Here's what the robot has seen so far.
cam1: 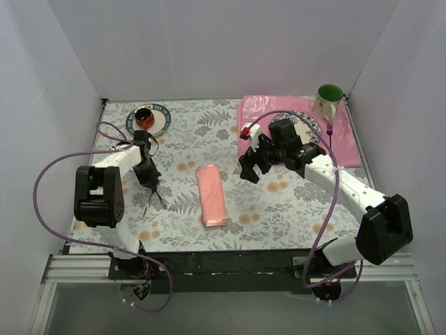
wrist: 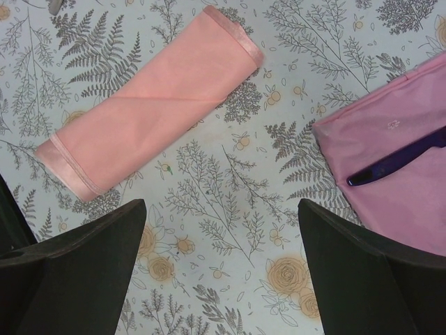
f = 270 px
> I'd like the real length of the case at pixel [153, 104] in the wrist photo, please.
24.4 cm.
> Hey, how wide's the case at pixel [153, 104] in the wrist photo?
8.4 cm.
